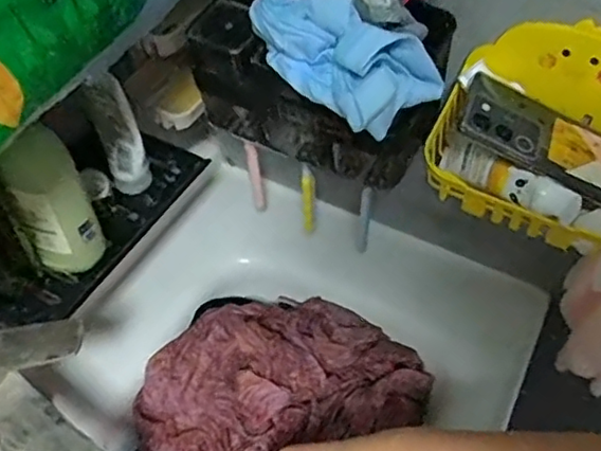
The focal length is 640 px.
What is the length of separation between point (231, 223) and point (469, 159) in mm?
359

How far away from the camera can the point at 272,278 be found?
31.00 inches

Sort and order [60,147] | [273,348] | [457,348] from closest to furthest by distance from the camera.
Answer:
[60,147] → [273,348] → [457,348]

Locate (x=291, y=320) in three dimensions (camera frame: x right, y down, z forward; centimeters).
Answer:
(-0.9, 10.6, 72.5)

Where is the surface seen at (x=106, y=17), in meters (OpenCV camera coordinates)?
(-0.117, -0.126, 0.387)

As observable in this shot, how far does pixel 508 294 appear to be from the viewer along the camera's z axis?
0.76 meters

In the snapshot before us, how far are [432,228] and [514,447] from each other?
382 mm

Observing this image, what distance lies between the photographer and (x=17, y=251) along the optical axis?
22.51 inches

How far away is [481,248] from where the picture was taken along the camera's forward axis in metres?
0.78

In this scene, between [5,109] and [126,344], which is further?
[126,344]

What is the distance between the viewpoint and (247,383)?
25.74 inches

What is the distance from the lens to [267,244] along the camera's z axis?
0.80m

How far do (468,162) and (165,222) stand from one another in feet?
1.34

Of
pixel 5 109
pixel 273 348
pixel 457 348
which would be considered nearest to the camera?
pixel 5 109

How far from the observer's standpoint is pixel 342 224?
827 mm

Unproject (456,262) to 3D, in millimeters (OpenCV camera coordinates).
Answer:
(194, 45, 781)

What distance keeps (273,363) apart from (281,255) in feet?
0.52

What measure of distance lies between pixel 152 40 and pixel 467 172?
0.32 m

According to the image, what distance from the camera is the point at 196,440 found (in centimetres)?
69.1

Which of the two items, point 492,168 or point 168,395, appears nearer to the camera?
point 492,168

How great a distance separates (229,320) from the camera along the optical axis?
74.0 centimetres

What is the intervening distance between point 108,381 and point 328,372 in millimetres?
240

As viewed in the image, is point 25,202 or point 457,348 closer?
point 25,202
